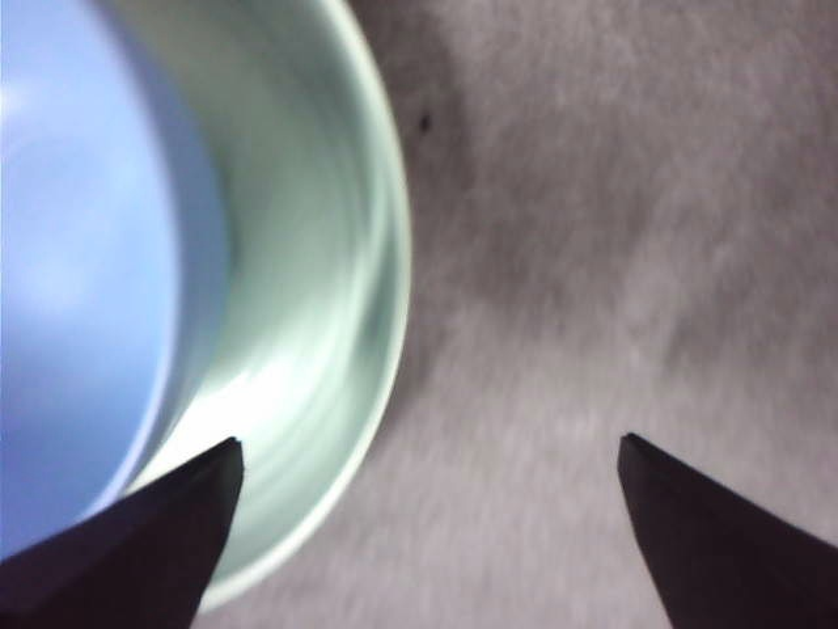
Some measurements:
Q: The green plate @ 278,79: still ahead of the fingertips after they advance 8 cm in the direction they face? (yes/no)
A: No
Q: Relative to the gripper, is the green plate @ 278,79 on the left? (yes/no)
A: Yes
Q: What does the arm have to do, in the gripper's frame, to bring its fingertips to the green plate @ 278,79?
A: Left by 4.0 cm, up by 7.3 cm and forward by 6.0 cm
